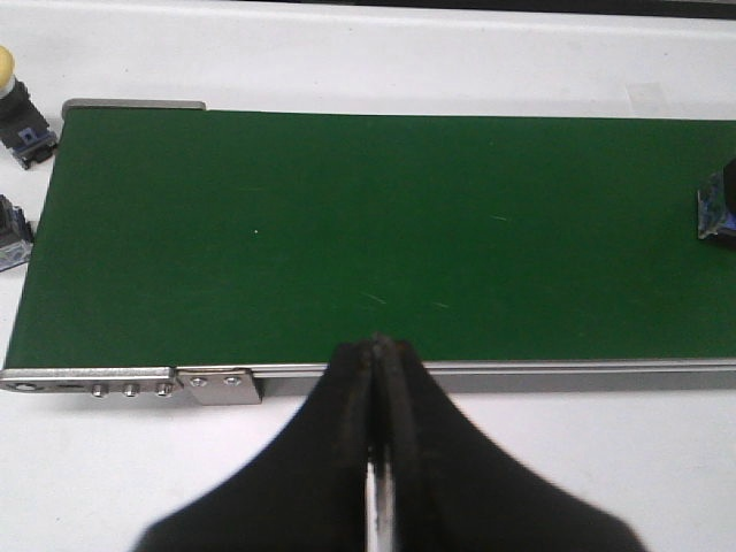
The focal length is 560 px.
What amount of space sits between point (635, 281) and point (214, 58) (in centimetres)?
33.1

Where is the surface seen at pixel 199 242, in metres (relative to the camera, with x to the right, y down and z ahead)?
(-0.087, -0.004, 0.289)

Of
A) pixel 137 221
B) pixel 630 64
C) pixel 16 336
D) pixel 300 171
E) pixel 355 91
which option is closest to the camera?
pixel 16 336

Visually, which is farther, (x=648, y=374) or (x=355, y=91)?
(x=355, y=91)

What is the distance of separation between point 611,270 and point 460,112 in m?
0.181

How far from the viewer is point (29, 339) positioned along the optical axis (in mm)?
261

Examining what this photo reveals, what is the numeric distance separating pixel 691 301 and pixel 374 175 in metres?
0.179

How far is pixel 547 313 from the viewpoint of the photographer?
28.5cm

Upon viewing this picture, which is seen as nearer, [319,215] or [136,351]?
[136,351]

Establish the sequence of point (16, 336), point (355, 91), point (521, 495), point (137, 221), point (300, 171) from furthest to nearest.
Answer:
point (355, 91) > point (300, 171) > point (137, 221) > point (16, 336) > point (521, 495)

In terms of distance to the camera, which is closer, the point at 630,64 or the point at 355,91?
the point at 355,91

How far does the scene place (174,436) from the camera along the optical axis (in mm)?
312

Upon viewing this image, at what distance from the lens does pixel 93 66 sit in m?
0.417

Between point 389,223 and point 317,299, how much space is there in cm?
5.7

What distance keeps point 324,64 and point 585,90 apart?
0.672ft

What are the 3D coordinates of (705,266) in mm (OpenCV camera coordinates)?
(180, 8, 304)

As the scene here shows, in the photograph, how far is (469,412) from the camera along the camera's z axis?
33.1 centimetres

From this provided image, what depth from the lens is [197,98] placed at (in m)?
0.411

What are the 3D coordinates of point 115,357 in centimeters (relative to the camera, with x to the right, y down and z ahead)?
(-11.6, 4.9, 26.0)

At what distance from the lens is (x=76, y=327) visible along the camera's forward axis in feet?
0.870

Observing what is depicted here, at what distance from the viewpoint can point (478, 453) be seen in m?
0.075

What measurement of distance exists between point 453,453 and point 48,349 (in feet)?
0.799

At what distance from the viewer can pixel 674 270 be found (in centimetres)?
30.1
